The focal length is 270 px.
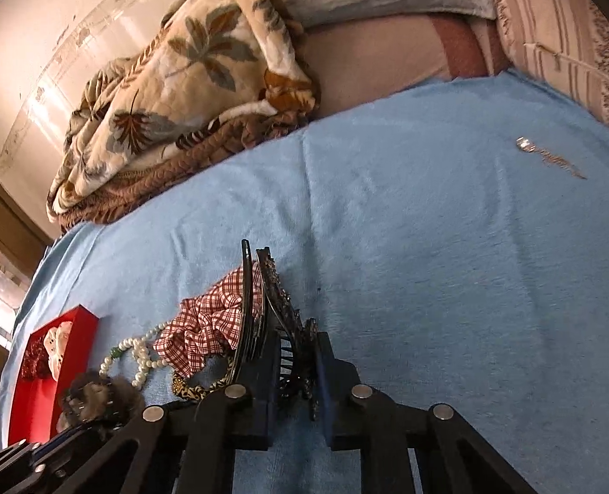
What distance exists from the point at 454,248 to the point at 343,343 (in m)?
0.097

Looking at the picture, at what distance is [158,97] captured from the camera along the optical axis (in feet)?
1.067

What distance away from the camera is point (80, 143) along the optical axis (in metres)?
0.410

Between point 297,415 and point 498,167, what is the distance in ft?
0.841

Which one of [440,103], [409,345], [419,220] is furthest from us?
[440,103]

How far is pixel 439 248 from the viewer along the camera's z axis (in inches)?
6.56

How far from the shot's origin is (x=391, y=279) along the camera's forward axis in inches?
6.55

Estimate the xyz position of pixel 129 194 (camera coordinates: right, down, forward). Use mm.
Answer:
(-347, -113, 446)

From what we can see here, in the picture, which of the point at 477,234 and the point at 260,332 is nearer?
the point at 260,332

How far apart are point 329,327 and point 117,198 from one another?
21.25 inches

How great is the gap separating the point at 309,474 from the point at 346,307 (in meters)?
0.105

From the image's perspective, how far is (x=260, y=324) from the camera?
0.122 metres

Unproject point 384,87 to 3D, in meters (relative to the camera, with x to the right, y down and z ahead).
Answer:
(0.136, -0.270, 0.379)

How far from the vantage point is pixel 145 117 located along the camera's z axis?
340mm

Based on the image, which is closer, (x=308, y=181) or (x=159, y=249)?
(x=308, y=181)

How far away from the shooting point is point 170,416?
0.059 metres

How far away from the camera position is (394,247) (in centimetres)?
18.2

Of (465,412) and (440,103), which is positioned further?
(440,103)

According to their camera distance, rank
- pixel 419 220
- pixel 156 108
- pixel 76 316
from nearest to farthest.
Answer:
pixel 419 220
pixel 76 316
pixel 156 108

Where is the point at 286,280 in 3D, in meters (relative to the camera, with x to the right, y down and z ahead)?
(-0.014, 0.025, 0.199)

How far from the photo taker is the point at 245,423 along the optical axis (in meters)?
0.063

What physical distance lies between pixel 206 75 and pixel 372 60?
262mm

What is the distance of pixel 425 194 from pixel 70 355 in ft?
1.333
